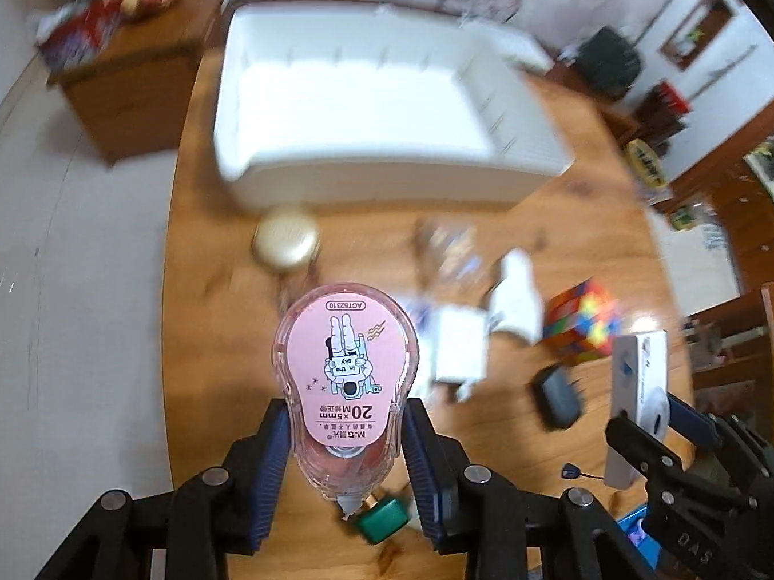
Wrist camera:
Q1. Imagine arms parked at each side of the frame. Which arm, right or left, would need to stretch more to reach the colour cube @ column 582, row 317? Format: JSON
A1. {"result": "left"}

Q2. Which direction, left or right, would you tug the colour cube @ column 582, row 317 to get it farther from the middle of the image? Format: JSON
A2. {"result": "right"}

